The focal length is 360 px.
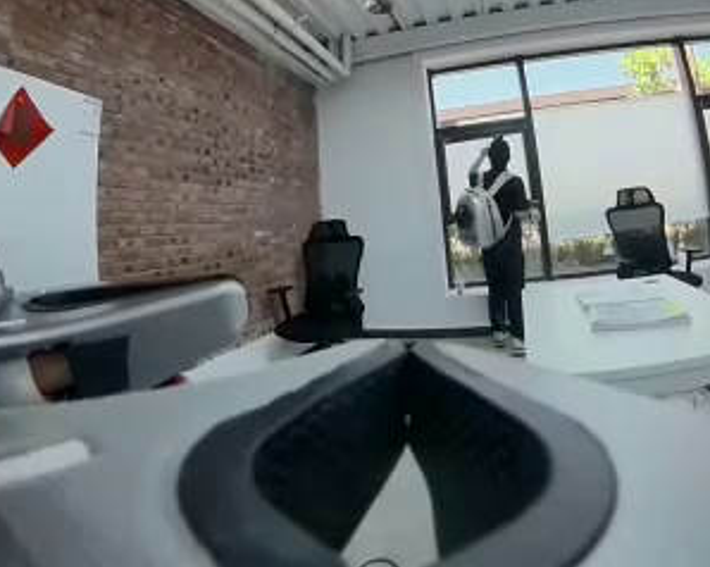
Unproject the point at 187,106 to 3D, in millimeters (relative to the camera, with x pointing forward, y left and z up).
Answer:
(1868, 1032, 973)

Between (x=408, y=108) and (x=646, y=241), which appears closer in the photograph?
(x=646, y=241)

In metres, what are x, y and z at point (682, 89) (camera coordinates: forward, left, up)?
(2.122, -3.039, 1.573)

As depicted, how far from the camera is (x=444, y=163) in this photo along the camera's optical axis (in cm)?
315.1

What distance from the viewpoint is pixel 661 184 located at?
243.2cm

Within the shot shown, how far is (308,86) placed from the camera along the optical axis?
121.30 inches

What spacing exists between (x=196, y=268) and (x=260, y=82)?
1490mm

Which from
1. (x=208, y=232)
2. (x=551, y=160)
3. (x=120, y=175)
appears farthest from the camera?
(x=551, y=160)

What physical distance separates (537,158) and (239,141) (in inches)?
99.63

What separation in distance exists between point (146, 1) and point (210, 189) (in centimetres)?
116.5

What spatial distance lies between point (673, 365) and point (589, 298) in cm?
52.6

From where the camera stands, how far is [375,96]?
119.95 inches

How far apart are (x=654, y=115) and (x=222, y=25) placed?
375.2cm

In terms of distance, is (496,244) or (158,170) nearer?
(158,170)

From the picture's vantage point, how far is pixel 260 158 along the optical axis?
2552mm

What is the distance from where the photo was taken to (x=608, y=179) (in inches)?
103.15

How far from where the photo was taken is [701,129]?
6.939 feet

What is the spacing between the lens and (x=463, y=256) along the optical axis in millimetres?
3213

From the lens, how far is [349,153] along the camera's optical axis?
3246 millimetres

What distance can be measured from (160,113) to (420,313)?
2558 millimetres

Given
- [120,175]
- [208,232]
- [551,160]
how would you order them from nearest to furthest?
[120,175]
[208,232]
[551,160]

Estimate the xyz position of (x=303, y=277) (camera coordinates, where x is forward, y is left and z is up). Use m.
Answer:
(3.142, 0.437, 0.043)

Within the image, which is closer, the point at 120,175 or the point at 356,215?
the point at 120,175
